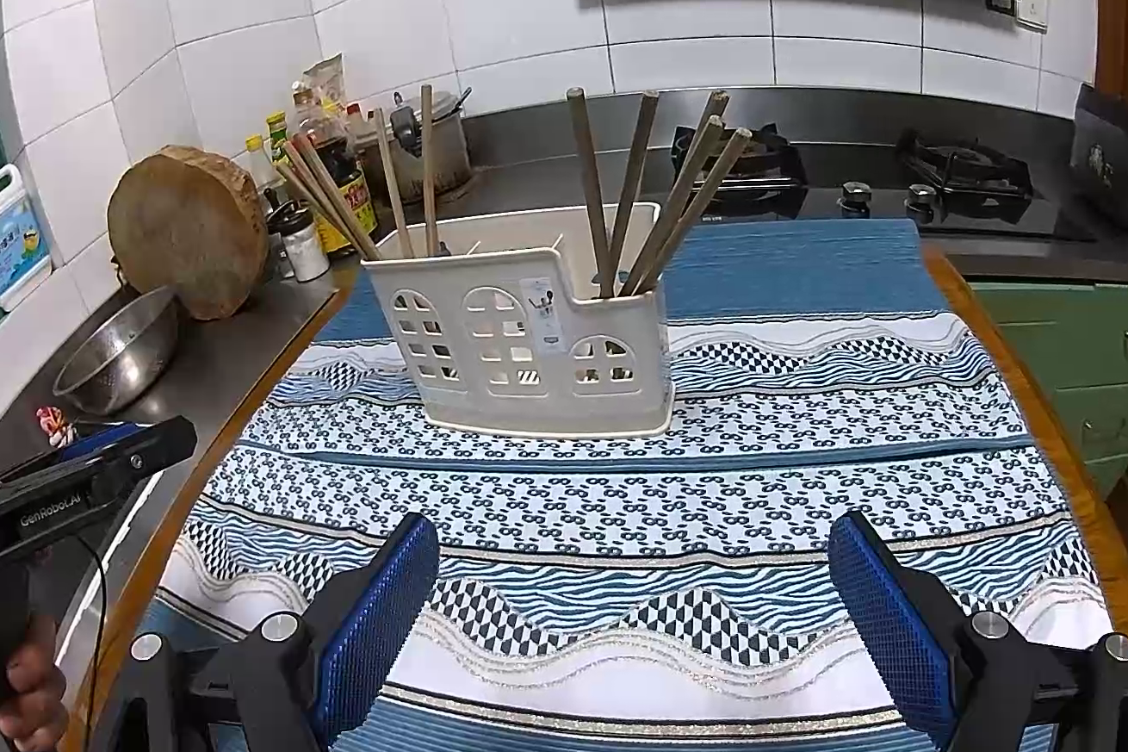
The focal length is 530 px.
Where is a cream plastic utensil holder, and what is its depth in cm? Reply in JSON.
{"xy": [504, 330], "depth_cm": 32.2}
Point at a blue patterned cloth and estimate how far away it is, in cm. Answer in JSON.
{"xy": [633, 699], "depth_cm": 22.6}
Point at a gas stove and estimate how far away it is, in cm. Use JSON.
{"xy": [949, 186], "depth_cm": 72.7}
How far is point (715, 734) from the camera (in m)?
0.207
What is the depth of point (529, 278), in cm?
29.5
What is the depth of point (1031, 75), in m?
0.796
